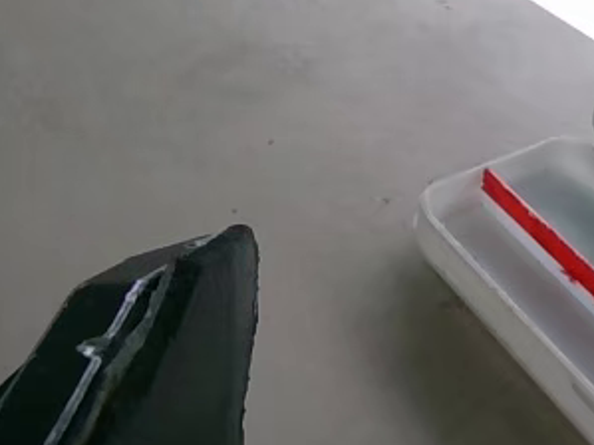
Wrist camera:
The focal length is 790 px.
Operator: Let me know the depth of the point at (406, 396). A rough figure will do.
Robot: Roughly 24 cm.
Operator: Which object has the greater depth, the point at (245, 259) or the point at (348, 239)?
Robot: The more distant is the point at (348, 239).
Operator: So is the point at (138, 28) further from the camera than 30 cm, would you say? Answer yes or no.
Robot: yes
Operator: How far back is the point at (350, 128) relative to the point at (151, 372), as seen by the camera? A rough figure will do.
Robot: My estimate is 25 cm.
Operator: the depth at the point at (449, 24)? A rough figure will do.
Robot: I'd say 37 cm.
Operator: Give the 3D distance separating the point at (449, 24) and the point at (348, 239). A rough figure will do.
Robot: Looks like 14 cm.
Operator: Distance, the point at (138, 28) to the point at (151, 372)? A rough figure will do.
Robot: It comes to 32 cm.
